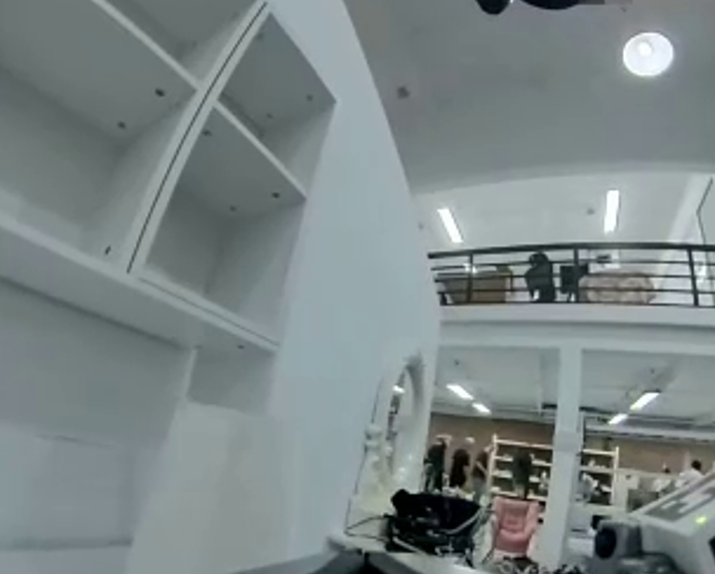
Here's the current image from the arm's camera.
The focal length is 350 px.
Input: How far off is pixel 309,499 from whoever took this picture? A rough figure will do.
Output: 3 feet
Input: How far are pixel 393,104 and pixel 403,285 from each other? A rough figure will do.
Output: 15 feet
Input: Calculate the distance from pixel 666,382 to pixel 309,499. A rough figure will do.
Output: 18 feet
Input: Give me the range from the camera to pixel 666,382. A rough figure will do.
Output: 13 feet
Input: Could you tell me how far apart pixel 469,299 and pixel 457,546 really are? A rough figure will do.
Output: 13 feet
